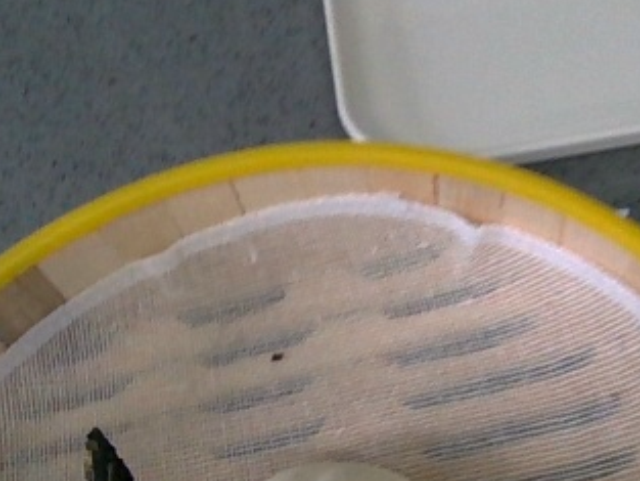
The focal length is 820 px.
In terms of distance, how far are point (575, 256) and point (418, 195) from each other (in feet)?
0.137

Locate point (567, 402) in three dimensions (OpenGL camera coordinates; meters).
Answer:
(0.060, -0.039, -0.192)

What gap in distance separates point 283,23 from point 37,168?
10.9 cm

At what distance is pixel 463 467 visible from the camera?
7.46 inches

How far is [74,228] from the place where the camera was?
8.07 inches

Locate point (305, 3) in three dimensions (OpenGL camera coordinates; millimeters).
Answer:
(-5, 93, -337)

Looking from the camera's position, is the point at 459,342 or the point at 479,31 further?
the point at 479,31

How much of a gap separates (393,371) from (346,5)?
173 mm

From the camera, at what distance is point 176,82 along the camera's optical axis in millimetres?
323

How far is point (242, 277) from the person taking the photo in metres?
0.222

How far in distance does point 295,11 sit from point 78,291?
0.167 metres

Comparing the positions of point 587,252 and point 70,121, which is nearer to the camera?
point 587,252

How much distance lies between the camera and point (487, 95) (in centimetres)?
29.3

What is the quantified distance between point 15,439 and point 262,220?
84 millimetres

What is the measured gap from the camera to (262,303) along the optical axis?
0.727ft

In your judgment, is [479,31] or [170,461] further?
[479,31]

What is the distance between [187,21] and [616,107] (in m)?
0.173

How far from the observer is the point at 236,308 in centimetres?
22.2

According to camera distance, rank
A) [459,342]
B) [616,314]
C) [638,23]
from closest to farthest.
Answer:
[616,314]
[459,342]
[638,23]

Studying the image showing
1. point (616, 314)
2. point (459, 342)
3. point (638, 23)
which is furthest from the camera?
point (638, 23)

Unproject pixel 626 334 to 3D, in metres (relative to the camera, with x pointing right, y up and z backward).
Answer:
(0.072, -0.022, -0.185)

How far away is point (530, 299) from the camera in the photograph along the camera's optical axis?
203 millimetres

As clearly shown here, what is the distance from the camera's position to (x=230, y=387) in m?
0.213
